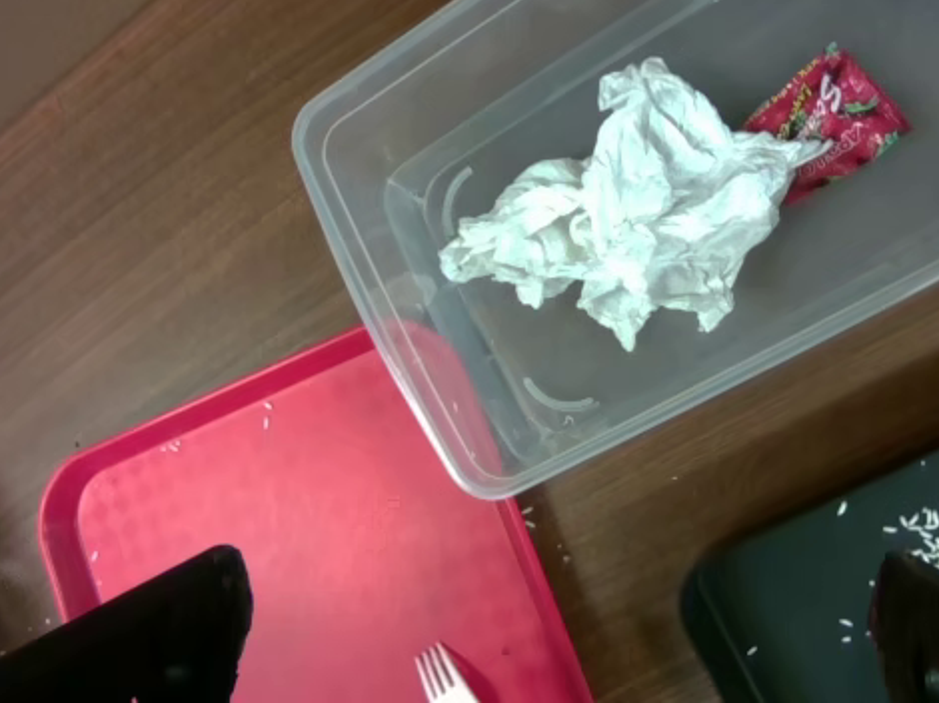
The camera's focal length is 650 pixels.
To point my fingers straight at the flat black tray located at (806, 604), up or down in my image?
[A] down
[B] up
=> [A]
How far must you still advance to be level with the crumpled white tissue located at (626, 206)?
[A] 13.7 centimetres
[B] 23.2 centimetres
=> [B]
Sideways adjustment for the flat black tray located at (806, 604)?
[A] 12.2 centimetres to the right
[B] 12.2 centimetres to the left
=> [A]
How far does the arm still need to advance before the fingertips are even with the flat black tray located at (806, 604)?
[A] 16.8 centimetres
[B] 9.7 centimetres
=> [A]
